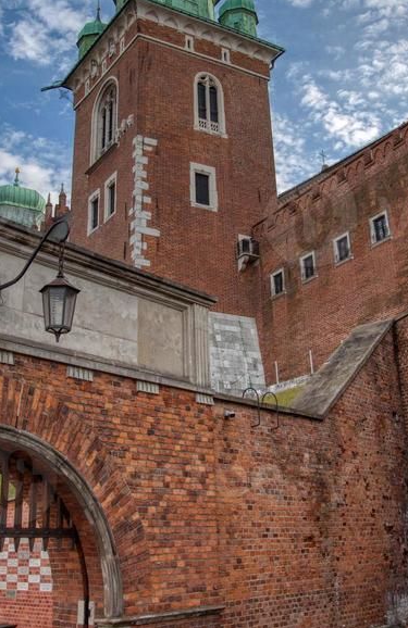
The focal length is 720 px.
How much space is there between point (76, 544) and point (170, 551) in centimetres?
116

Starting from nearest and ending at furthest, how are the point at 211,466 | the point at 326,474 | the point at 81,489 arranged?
the point at 81,489, the point at 211,466, the point at 326,474

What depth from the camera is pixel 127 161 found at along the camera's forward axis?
26.1m

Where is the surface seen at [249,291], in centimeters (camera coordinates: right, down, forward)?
(172, -87, 2704)

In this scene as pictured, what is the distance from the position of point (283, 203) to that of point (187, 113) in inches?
201

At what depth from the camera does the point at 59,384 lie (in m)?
8.30

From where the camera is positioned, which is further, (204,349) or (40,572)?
(40,572)

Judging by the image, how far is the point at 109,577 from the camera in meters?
8.54

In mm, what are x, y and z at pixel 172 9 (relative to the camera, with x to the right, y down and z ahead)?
(-1261, -12162, 27471)

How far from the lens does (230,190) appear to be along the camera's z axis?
27297mm

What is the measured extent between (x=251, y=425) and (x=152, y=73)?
1918 centimetres

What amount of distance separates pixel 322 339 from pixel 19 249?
16.6 metres

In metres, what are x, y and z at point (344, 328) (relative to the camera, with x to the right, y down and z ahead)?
(4.45, 0.44, 22.91)

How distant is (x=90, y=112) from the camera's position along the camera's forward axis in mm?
30302

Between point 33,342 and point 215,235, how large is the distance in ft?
62.1

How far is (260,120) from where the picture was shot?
29301 mm

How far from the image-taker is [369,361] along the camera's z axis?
14.4m

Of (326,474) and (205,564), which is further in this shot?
(326,474)

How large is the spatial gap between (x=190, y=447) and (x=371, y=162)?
1591 centimetres

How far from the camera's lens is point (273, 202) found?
28507mm

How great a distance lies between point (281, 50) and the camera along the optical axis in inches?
1202

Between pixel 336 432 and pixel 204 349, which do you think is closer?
pixel 204 349

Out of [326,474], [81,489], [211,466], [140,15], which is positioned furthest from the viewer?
[140,15]
